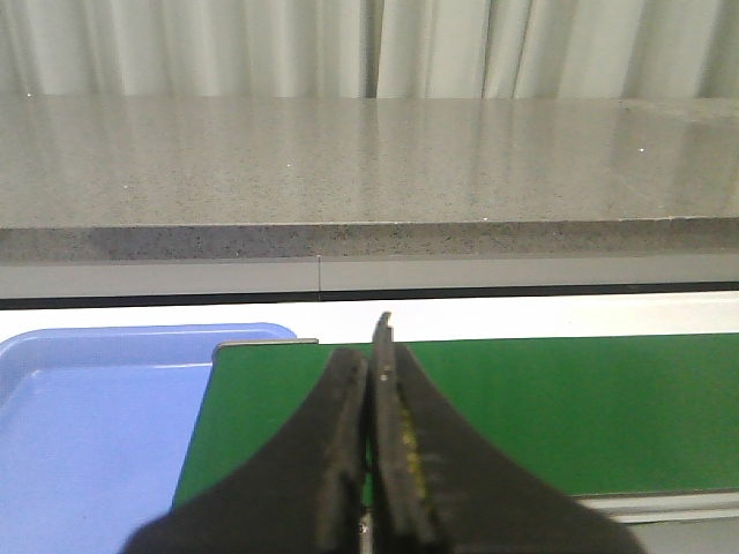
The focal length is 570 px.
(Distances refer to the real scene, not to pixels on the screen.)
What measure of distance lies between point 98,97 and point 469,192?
0.759m

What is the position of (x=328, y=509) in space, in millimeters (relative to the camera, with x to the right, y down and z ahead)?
(-4, 26, 58)

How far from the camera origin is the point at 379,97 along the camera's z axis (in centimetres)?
114.0

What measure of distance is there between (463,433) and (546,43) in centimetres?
118.7

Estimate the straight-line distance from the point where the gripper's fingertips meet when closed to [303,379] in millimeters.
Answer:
285

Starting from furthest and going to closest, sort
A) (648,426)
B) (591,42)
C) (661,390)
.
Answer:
(591,42) > (661,390) > (648,426)

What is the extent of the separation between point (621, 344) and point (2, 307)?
578mm

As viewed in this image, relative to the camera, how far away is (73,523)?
14.36 inches

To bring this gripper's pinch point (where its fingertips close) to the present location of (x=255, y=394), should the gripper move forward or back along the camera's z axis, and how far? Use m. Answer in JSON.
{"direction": "forward", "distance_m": 0.261}

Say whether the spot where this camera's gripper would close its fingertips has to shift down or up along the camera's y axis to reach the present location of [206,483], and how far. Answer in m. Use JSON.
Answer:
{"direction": "down", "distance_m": 0.093}

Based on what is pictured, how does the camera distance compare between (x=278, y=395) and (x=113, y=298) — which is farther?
(x=113, y=298)

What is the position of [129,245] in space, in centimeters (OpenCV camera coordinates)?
(-23.5, -0.9, 56.1)

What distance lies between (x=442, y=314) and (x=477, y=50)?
70.7 cm

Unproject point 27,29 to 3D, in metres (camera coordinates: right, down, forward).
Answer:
(-0.608, -0.398, 1.018)

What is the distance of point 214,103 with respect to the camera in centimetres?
104.4

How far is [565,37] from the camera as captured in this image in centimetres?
112.7

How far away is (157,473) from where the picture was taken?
40.1 cm

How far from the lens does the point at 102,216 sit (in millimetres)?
569

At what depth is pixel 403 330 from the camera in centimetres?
56.7

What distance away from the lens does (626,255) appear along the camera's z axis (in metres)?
0.606

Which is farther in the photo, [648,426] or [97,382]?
[97,382]

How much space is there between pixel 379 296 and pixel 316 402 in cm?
52.8

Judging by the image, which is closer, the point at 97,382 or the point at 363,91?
the point at 97,382

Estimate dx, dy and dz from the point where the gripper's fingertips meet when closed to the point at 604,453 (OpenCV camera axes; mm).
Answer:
(139, 85, 223)

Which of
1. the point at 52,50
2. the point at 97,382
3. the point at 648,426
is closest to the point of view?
the point at 648,426

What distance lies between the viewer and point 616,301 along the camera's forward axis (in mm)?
631

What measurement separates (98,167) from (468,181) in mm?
452
